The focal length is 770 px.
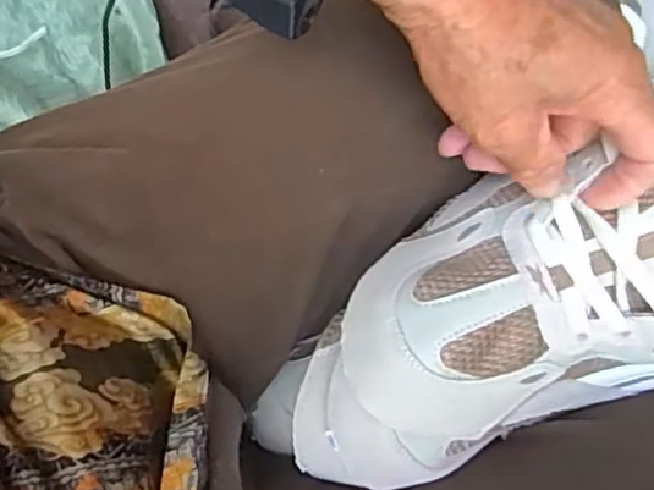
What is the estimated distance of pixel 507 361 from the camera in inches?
12.84

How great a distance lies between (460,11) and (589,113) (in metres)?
0.065

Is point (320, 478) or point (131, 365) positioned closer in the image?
point (131, 365)

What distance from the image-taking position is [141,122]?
1.198 ft

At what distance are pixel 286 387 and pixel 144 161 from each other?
14.3 centimetres

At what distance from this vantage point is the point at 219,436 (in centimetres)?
34.1

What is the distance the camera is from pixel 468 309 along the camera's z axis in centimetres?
31.6

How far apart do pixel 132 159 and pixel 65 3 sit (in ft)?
1.713

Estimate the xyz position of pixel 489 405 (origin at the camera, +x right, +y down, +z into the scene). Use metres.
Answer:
(0.070, 0.068, 0.334)

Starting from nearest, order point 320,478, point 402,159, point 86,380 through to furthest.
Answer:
point 86,380, point 402,159, point 320,478

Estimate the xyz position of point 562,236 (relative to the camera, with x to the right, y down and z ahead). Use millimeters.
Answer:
(99, -4, 325)

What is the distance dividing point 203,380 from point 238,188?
0.088m

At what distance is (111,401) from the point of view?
316mm

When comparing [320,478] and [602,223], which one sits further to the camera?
[320,478]

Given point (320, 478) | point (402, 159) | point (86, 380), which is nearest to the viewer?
point (86, 380)

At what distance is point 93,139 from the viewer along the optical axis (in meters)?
0.368

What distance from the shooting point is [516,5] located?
25.5 cm

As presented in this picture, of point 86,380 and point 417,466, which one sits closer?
point 86,380

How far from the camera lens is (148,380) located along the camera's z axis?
1.130ft

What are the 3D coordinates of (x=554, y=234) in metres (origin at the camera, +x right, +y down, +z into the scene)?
(0.095, -0.005, 0.325)

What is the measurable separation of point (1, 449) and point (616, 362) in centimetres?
25.1

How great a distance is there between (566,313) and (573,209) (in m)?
0.043

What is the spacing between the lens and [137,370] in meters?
0.341
